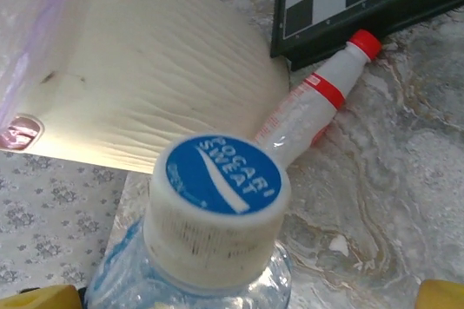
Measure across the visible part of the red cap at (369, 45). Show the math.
True size ≈ 3.0 cm
Edge pixels: (355, 33), (378, 52)
Size in the image = √((378 − 355)² + (52 − 33)²) = 30 px
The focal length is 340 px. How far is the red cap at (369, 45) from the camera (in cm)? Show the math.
Depth = focal length × true size ÷ size in the image = 340 × 3.0 ÷ 30 = 34.0 cm
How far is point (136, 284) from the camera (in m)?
0.088
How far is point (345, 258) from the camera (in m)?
0.324
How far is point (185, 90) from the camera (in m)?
0.321
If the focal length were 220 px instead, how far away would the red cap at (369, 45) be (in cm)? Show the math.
Depth = focal length × true size ÷ size in the image = 220 × 3.0 ÷ 30 = 22.0 cm
